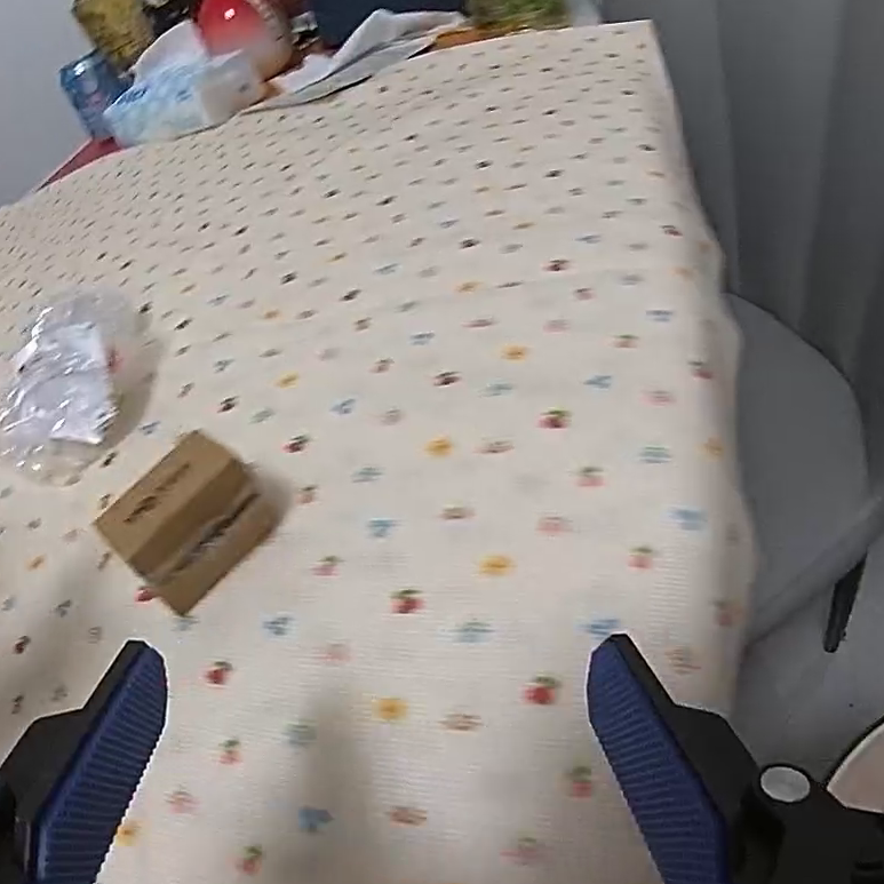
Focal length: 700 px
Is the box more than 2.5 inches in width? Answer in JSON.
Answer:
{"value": false}
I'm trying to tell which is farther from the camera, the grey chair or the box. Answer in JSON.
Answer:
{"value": "grey chair"}
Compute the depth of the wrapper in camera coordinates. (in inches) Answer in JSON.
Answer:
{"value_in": 11.2}
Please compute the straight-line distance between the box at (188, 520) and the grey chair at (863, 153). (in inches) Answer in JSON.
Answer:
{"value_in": 22.5}
